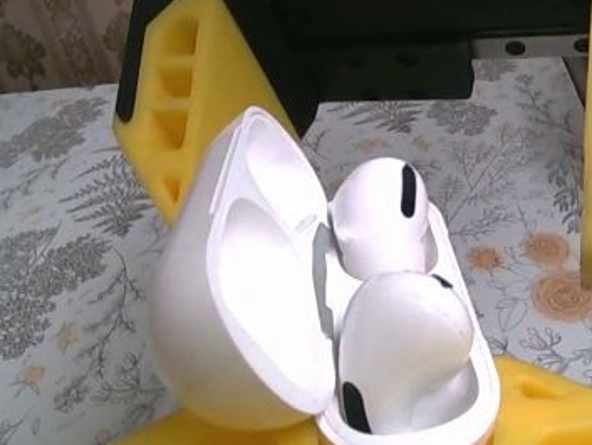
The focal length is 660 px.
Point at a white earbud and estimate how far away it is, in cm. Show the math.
Position in the image: (408, 321)
Opposite edges: (339, 353), (470, 353)
Apparent size = 470 − 339 = 131 px
Real size ≈ 1.4 cm
Distance from the camera = focal length × real size / apparent size = 660 × 1.4 / 131 = 7.1 cm
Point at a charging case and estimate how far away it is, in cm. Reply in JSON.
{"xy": [250, 291], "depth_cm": 7.0}
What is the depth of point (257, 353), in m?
0.060
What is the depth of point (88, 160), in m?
0.564
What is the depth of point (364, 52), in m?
0.193
